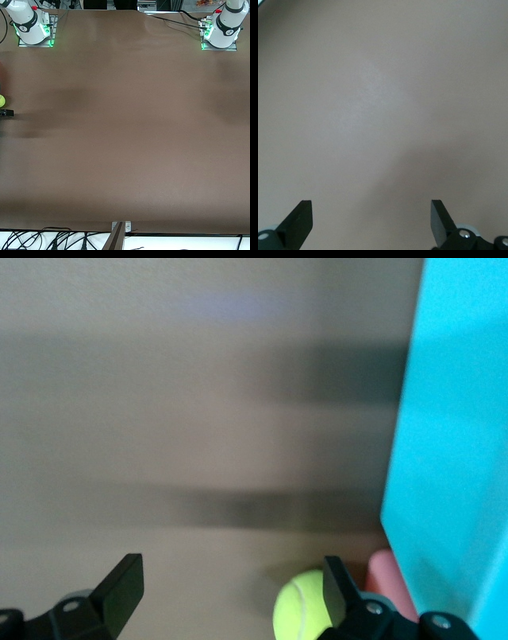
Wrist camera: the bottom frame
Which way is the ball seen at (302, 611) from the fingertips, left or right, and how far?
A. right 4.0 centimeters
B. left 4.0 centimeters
A
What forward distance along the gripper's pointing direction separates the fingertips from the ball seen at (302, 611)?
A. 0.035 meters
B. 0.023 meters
B
